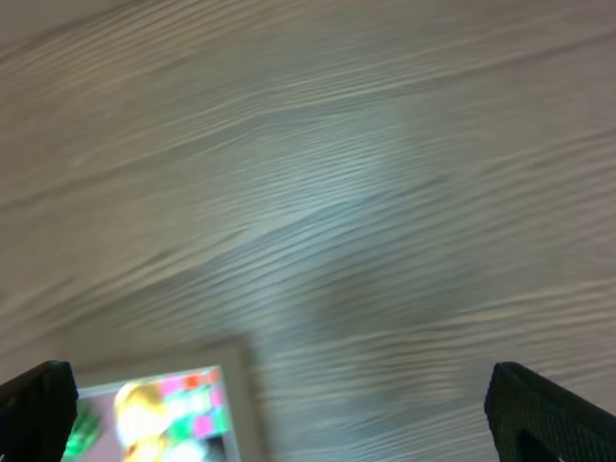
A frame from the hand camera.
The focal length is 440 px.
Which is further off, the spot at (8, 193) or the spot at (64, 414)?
spot at (8, 193)

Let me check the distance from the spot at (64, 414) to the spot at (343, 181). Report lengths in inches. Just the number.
13.2

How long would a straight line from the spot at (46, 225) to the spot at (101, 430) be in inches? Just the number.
8.2

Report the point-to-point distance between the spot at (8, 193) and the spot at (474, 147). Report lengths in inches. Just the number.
17.9

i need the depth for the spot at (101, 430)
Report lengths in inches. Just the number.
15.8

